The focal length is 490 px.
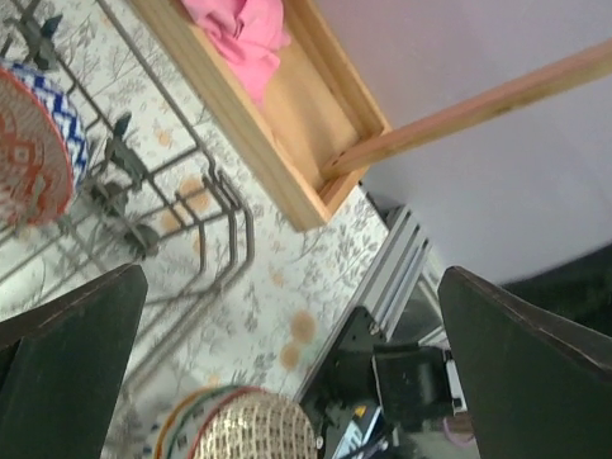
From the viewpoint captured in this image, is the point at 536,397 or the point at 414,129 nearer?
the point at 536,397

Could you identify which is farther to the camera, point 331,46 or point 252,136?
point 331,46

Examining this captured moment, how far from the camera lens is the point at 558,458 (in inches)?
3.29

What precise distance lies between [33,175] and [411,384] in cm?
38.6

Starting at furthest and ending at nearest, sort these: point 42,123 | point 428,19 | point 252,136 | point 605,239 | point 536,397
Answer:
point 605,239 > point 428,19 > point 252,136 > point 42,123 > point 536,397

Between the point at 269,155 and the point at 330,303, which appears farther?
the point at 330,303

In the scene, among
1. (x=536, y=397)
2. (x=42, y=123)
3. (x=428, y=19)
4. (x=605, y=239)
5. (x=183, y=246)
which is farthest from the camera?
(x=605, y=239)

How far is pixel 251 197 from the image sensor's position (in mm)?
577

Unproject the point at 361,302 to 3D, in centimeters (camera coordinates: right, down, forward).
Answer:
(7.5, 9.8, 67.3)

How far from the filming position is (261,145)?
55.1cm

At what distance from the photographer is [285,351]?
1.847ft

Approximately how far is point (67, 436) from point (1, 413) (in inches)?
1.04

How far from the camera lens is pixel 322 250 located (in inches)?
25.32

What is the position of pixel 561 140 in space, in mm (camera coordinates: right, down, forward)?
(330, -115, 627)

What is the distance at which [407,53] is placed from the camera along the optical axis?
654mm

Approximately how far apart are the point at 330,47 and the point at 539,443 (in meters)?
0.663

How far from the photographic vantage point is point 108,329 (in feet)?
0.398

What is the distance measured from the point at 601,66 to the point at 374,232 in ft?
1.224

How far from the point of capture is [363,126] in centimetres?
73.4

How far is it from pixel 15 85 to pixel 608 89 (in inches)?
23.71

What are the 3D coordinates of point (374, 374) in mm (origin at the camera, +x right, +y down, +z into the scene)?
(74, 158, 544)

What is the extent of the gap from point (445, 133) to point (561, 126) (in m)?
0.191

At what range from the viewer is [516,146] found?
2.170 feet
